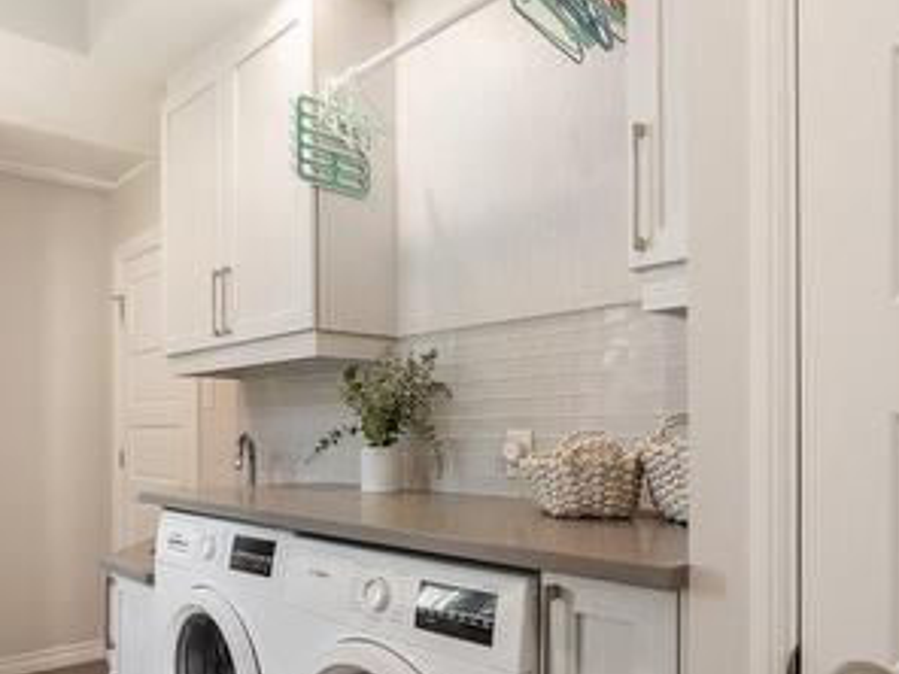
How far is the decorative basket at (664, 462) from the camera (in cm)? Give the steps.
Edges: (670, 415), (668, 522)
True size ≈ 19.9 cm
Size in the image = √((670 - 668)² + (522 - 415)²) = 107 px
Focal length ≈ 730 px
Depth = focal length · true size / size in the image = 730 · 19.9 / 107 = 135.8 cm
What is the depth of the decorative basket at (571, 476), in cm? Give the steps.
Edges: (517, 469), (642, 469)
True size ≈ 24.8 cm
Size in the image = 642 - 517 = 125 px
Depth = focal length · true size / size in the image = 730 · 24.8 / 125 = 144.8 cm
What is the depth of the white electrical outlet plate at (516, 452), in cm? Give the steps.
Edges: (518, 428), (518, 470)
True size ≈ 10.4 cm
Size in the image = 470 - 428 = 42 px
Depth = focal length · true size / size in the image = 730 · 10.4 / 42 = 180.8 cm
